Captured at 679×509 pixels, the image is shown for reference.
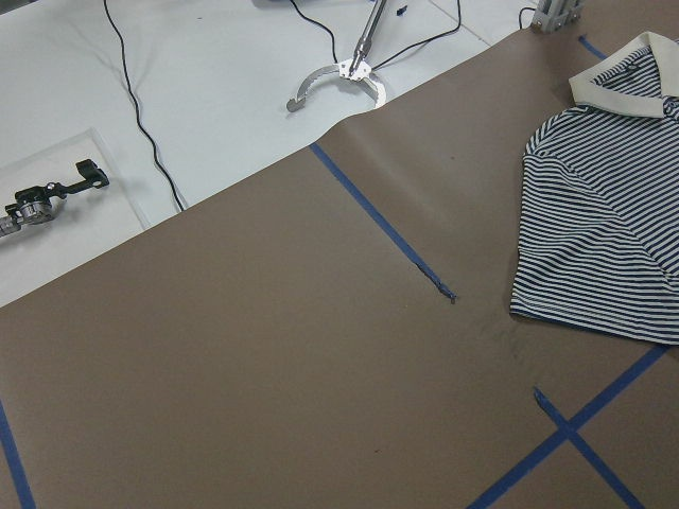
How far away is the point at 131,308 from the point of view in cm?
43.9

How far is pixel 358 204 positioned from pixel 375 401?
197 mm

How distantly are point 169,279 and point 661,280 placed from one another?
469 mm

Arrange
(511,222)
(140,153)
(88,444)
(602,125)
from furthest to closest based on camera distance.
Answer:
(140,153), (602,125), (511,222), (88,444)

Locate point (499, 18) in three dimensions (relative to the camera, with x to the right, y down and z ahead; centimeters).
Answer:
(26.5, -39.8, 82.1)

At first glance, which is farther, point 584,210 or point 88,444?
point 584,210

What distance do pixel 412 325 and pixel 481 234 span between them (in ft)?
0.406

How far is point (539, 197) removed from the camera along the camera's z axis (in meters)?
0.519

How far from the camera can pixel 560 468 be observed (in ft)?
1.300

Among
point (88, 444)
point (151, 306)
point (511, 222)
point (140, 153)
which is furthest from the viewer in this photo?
point (140, 153)

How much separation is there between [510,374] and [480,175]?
0.216 m

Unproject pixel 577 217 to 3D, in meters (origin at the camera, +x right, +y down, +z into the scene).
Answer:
(0.245, -0.041, 0.509)

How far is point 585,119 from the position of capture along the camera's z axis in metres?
0.573

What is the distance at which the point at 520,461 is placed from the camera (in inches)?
15.62

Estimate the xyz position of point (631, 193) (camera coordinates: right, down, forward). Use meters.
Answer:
(0.313, -0.068, 0.528)

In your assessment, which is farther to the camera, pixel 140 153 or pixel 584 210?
pixel 140 153

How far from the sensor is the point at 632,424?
415 millimetres

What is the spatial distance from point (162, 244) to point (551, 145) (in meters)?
0.429

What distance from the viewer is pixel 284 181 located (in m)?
0.512

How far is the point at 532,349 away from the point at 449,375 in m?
0.082

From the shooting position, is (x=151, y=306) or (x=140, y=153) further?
(x=140, y=153)

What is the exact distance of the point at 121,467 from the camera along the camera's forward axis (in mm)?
379

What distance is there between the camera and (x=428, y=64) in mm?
759
